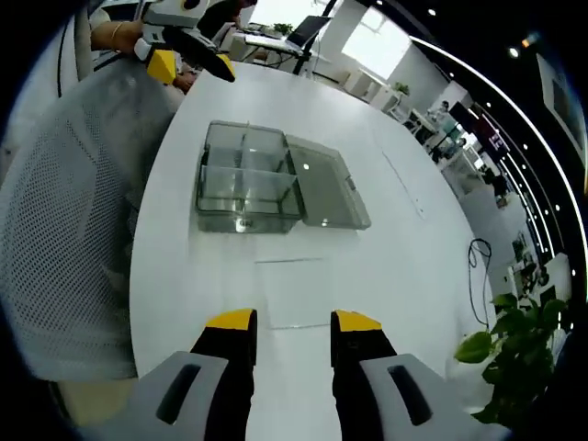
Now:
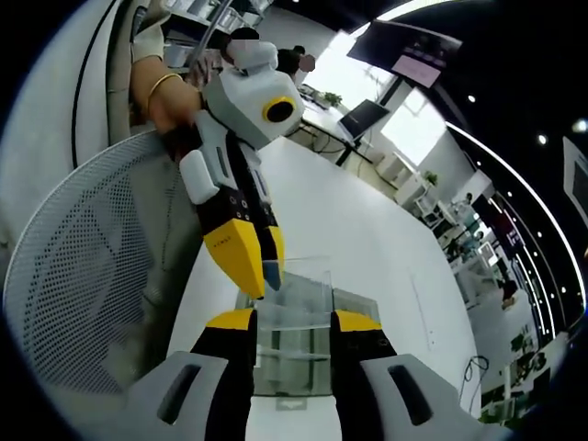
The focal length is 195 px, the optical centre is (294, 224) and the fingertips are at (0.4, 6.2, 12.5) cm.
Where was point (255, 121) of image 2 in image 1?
[178, 13]
